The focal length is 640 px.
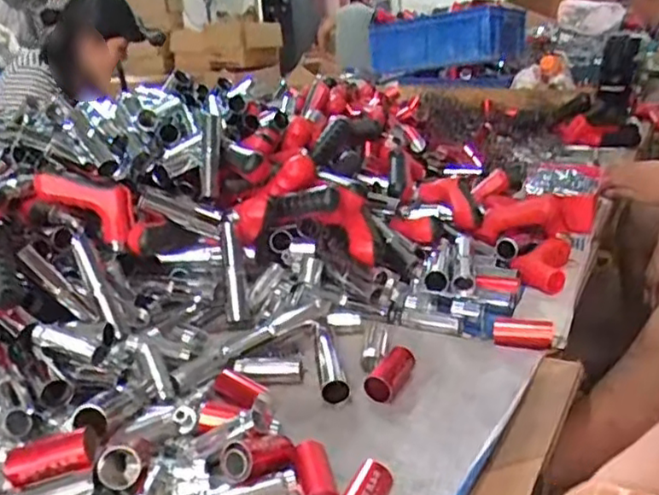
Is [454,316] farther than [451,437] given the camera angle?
Yes

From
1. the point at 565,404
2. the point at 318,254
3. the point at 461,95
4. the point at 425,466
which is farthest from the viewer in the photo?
the point at 461,95

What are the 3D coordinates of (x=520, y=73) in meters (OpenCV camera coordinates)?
(0.494, -0.450, 1.669)

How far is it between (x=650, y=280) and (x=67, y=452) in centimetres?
94.2

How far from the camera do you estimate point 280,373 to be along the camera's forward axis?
65.8 cm

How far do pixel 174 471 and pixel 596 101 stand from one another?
1.284 meters

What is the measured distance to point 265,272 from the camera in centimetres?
81.6

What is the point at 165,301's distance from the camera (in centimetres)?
78.5

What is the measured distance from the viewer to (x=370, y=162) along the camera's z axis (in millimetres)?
1090

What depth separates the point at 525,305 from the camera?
754 millimetres

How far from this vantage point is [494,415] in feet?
1.916

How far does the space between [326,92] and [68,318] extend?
0.709 metres

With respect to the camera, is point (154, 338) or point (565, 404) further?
point (154, 338)

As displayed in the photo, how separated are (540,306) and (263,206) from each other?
1.139 feet

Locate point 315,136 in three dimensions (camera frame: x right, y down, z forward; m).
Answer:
(-0.022, -0.176, 1.016)

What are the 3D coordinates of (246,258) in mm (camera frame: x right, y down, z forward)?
(-106, 14, 822)

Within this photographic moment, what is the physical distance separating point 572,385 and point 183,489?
0.382 metres

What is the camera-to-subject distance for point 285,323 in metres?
0.721

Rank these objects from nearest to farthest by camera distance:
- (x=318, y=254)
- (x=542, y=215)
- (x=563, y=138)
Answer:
1. (x=318, y=254)
2. (x=542, y=215)
3. (x=563, y=138)

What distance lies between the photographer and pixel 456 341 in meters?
0.722

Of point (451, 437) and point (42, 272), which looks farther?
point (42, 272)

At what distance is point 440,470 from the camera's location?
52.4 cm

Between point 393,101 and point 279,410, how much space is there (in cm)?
99.6
